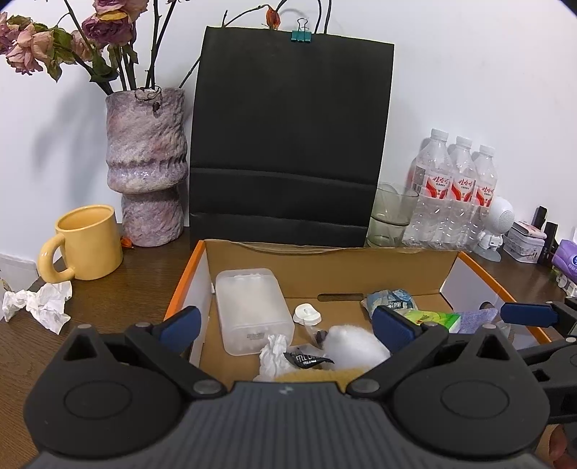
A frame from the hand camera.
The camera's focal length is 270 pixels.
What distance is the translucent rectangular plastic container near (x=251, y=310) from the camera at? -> The depth is 236 millimeters.
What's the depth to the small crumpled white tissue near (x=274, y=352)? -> The small crumpled white tissue near (x=274, y=352) sits about 182 millimeters away.
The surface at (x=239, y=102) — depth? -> About 306 millimeters from the camera.
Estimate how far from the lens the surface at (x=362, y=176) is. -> I'd estimate 344 millimeters.
